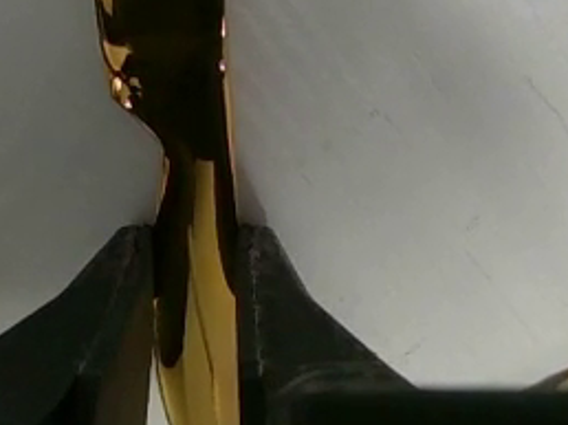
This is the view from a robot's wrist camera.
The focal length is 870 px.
What's the camera's distance to the surface at (x=23, y=274)? Measure in inches. -> 5.9 inches
What depth does the camera see the surface at (x=500, y=128) at? Measure in inches. -> 5.4 inches
Distance of the surface at (x=23, y=274) relative to the surface at (x=500, y=128)? Measure in inches. -> 3.3 inches
